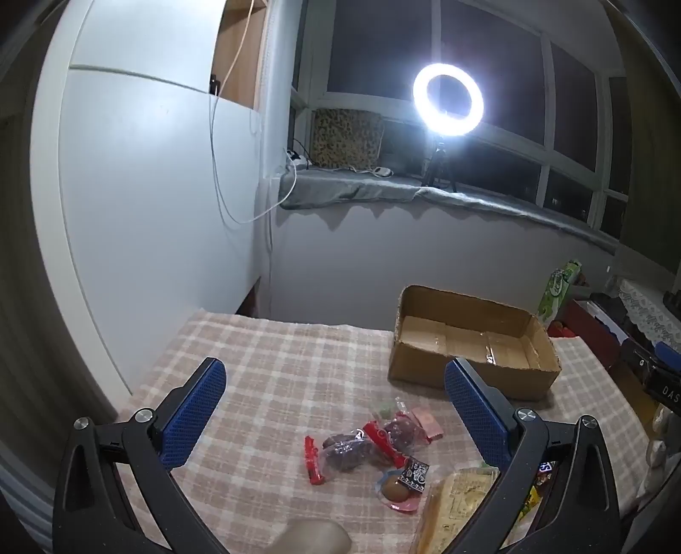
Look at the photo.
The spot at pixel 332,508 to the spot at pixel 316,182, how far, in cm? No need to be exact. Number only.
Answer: 73
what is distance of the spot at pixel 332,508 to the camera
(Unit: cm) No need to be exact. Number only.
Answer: 17
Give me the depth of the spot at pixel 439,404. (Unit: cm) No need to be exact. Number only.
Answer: 29
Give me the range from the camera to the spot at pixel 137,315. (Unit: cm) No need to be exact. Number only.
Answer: 27
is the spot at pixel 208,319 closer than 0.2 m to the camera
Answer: No
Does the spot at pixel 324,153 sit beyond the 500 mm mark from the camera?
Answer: Yes
